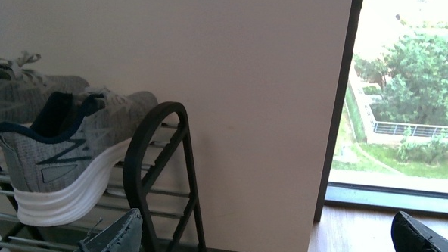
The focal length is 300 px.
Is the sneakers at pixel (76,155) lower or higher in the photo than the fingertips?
Higher
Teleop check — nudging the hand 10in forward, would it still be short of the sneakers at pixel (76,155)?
No
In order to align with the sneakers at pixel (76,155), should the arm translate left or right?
left
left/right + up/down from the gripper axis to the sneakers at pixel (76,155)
7.2in left, 3.6in down
